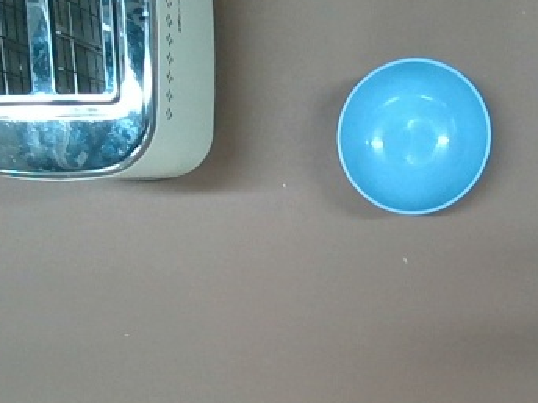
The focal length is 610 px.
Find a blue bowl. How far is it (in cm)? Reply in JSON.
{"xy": [416, 121], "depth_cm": 56.7}
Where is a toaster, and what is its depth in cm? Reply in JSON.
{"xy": [72, 7], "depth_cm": 43.1}
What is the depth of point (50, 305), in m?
0.62
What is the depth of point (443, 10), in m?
0.56
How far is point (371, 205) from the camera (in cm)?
59.8
